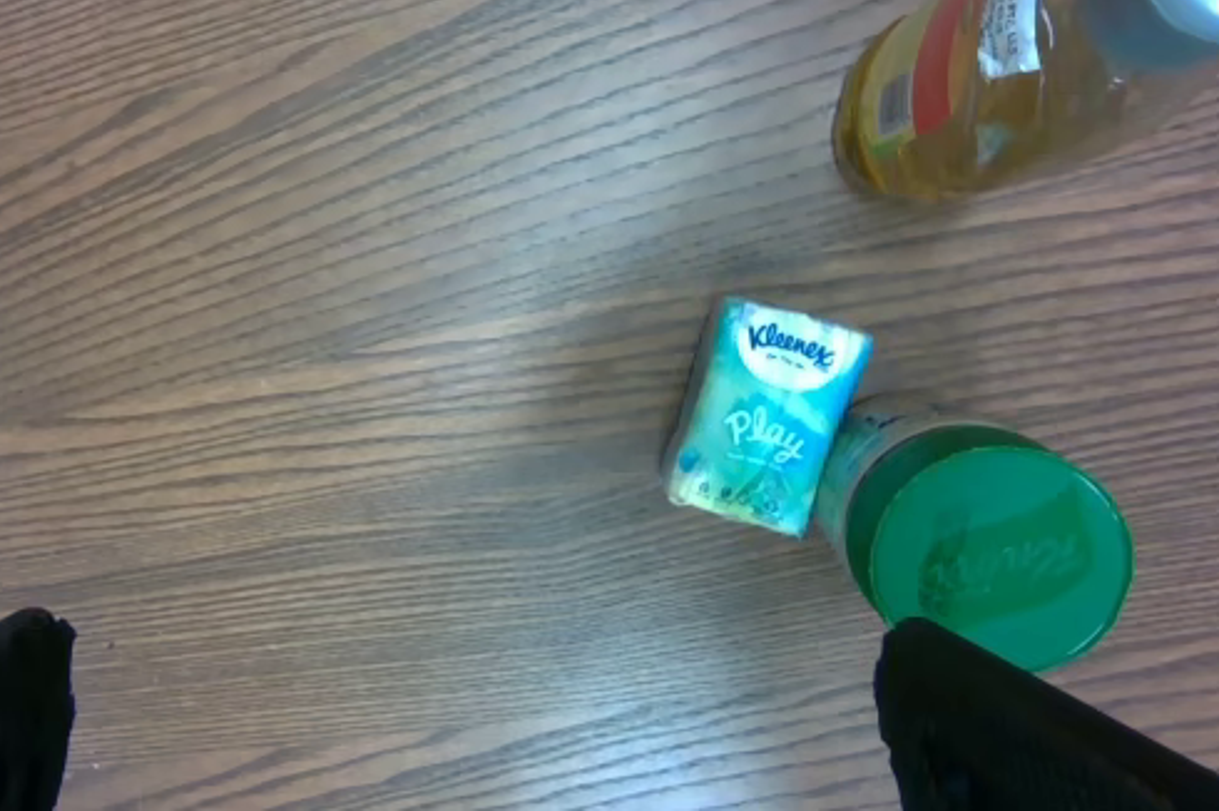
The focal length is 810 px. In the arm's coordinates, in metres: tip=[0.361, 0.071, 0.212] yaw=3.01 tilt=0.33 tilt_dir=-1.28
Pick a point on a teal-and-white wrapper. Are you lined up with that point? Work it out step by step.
Teal-and-white wrapper: at (779, 364)
Spot straight below the gripper: (575, 379)
Gap right in the picture ~ 0.068 m
Gap up in the picture ~ 0.012 m
Picture right, in the arm's axes = (cos(yaw), sin(yaw)) = (cos(3.01), sin(3.01)) = (-0.991, 0.131)
Picture up, in the arm's axes = (-sin(yaw), cos(yaw)) = (-0.131, -0.991)
Move = gap right * picture right + gap up * picture up = 0.068 * (-0.991, 0.131) + 0.012 * (-0.131, -0.991) = (-0.069, -0.003) m
New position = tip + move = (0.361, 0.071) + (-0.069, -0.003) = (0.292, 0.068) m
Length of the move = sqrt((-0.069)**2 + (-0.003)**2) = 0.069 m
Lined up (within 0.02 m)? 0.069 >= 0.02, so no
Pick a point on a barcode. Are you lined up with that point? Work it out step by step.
Barcode: at (894, 115)
Spot straight below the gripper: (575, 379)
Gap right in the picture ~ 0.091 m
Gap up in the picture ~ 0.087 m
Picture right, in the arm's axes = (cos(yaw), sin(yaw)) = (cos(3.01), sin(3.01)) = (-0.991, 0.131)
Picture up, in the arm's axes = (-sin(yaw), cos(yaw)) = (-0.131, -0.991)
Move = gap right * picture right + gap up * picture up = 0.091 * (-0.991, 0.131) + 0.087 * (-0.131, -0.991) = (-0.102, -0.074) m
New position = tip + move = (0.361, 0.071) + (-0.102, -0.074) = (0.259, -0.003) m
Length of the move = sqrt((-0.102)**2 + (-0.074)**2) = 0.126 m
Lined up (within 0.02 m)? 0.126 >= 0.02, so no
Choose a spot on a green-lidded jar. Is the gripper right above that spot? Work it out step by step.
Green-lidded jar: at (978, 533)
Spot straight below the gripper: (575, 379)
Gap right in the picture ~ 0.111 m
Gap up in the picture ~ -0.026 m
Picture right, in the arm's axes = (cos(yaw), sin(yaw)) = (cos(3.01), sin(3.01)) = (-0.991, 0.131)
Picture up, in the arm's axes = (-sin(yaw), cos(yaw)) = (-0.131, -0.991)
Move = gap right * picture right + gap up * picture up = 0.111 * (-0.991, 0.131) + (-0.026) * (-0.131, -0.991) = (-0.107, 0.040) m
New position = tip + move = (0.361, 0.071) + (-0.107, 0.040) = (0.254, 0.111) m
Length of the move = sqrt((-0.107)**2 + 0.040**2) = 0.114 m
Lined up (within 0.02 m)? 0.114 >= 0.02, so no
